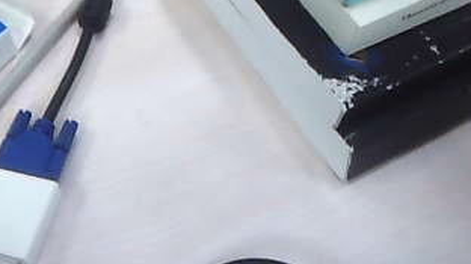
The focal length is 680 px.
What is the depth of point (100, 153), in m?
0.35
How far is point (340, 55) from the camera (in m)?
0.33
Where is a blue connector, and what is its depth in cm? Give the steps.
Pixel: (29, 151)
Opposite edges: (7, 137), (67, 152)
Size in the image = sqrt((67 - 7)**2 + (152 - 137)**2) = 62 px
Actual size ~ 3.0 cm
Distance = focal length * actual size / size in the image = 680 * 3.0 / 62 = 32.9 cm
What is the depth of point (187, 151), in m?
0.35
